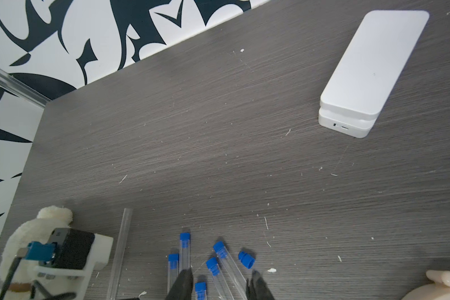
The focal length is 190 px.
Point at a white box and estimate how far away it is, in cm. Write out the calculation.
Location: (355, 95)
Edges: (344, 53), (396, 80)
Span in pixels = √((396 − 344)² + (80 − 53)²) = 59 px
Actual span ≈ 6.8 cm
Depth = focal length × actual span / span in pixels = 190 × 6.8 / 59 = 21.9 cm
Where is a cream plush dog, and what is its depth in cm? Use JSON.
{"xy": [20, 287], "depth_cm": 29.6}
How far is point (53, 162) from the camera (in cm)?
54.3
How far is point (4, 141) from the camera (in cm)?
58.8
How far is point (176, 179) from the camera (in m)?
0.355
